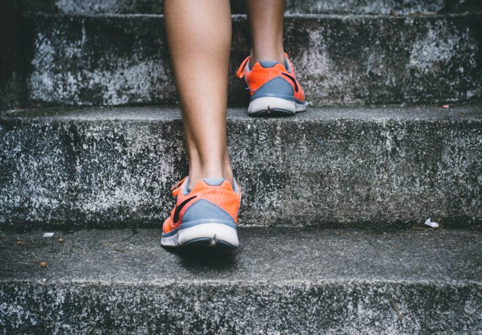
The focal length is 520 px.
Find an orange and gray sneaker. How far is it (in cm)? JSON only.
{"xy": [203, 215], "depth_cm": 61.6}
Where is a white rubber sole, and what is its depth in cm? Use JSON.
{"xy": [203, 236], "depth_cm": 60.8}
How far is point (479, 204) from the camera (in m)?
0.74
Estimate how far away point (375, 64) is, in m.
0.88
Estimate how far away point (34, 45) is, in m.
0.86
